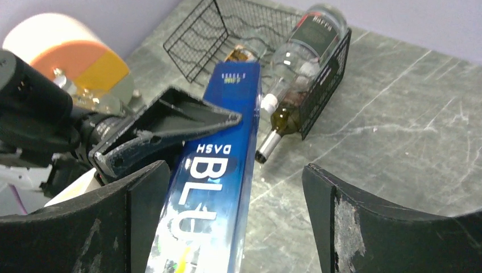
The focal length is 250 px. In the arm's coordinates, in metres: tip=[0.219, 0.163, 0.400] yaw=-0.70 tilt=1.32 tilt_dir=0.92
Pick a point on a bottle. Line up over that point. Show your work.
Bottle: pixel (300, 58)
Going straight down, the gripper lands at: (285, 227)
Gap right in the picture ≈ 0.058 m
Gap up in the picture ≈ 0.258 m
Picture right, in the arm's axes = (cos(yaw), sin(yaw)) = (cos(-0.70), sin(-0.70)) = (0.765, -0.644)
Picture up, in the arm's axes = (-sin(yaw), cos(yaw)) = (0.644, 0.765)
Move = gap right × picture right + gap up × picture up = 0.058 × (0.765, -0.644) + 0.258 × (0.644, 0.765) = (0.211, 0.160) m
New position = tip + move = (0.219, 0.163) + (0.211, 0.160) = (0.430, 0.323) m
Length of the move = √(0.211² + 0.160²) = 0.265 m
Lined up to begin with (within 0.02 m)? 0.265 ≥ 0.02, so no
